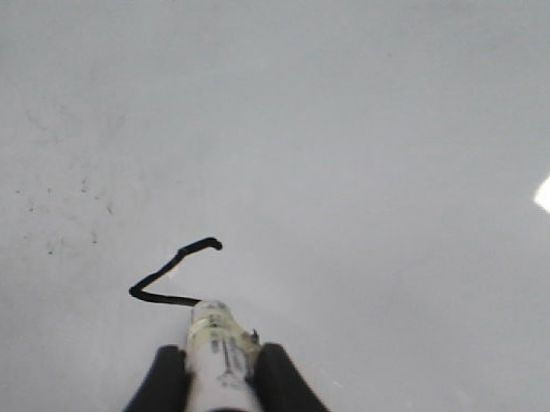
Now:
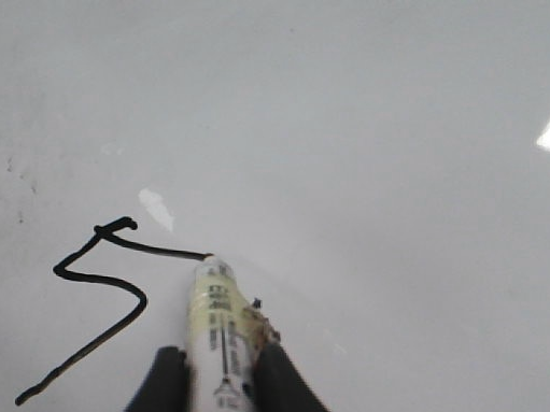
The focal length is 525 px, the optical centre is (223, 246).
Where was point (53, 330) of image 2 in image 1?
[127, 355]
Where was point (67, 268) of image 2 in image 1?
[144, 289]
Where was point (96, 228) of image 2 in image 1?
[179, 248]
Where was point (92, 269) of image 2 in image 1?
[171, 291]
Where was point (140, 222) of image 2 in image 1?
[225, 242]
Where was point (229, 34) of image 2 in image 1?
[320, 60]
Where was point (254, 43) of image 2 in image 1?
[347, 68]
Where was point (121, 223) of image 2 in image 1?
[205, 243]
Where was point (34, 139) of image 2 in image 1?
[111, 160]
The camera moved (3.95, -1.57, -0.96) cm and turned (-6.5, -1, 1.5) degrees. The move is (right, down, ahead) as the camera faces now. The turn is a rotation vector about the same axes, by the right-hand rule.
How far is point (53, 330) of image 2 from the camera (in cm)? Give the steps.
In image 1: (127, 355)
Lens distortion: small
Corrected for the turn = (127, 355) rotated by (6.5, 1, -1.5) degrees = (140, 296)
Parallax in x = 140 - 53 = 87 px
Pixels from centre = 140 - 223 = -83 px
Depth = (focal length * move right - pixels from centre * move ahead) / parallax = (525 * 3.95 - (-83) * (-0.96)) / 87 = (2073.75 - 79.68) / 87 = 1994.07 / 87 = 22.9 cm
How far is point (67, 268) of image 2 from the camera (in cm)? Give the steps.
In image 1: (144, 289)
Lens distortion: small
Corrected for the turn = (144, 289) rotated by (6.5, 1, -1.5) degrees = (154, 231)
Parallax in x = 154 - 67 = 87 px
Pixels from centre = 154 - 223 = -69 px
Depth = (focal length * move right - pixels from centre * move ahead) / parallax = (525 * 3.95 - (-69) * (-0.96)) / 87 = (2073.75 - 66.24) / 87 = 2007.51 / 87 = 23.1 cm
